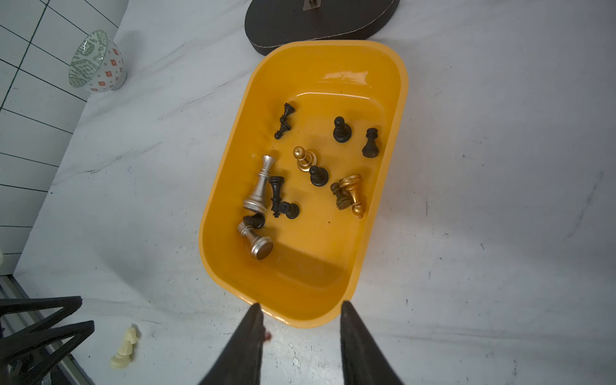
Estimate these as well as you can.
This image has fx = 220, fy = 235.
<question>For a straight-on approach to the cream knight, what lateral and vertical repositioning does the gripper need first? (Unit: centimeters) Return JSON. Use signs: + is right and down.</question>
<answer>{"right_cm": -24.1, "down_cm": 22.3}</answer>
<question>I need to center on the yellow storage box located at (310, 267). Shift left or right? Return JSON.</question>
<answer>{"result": "right"}</answer>
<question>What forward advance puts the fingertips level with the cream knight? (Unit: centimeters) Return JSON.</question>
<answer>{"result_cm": 11.1}</answer>
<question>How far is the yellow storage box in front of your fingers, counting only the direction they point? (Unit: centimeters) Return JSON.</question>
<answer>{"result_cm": 11.7}</answer>
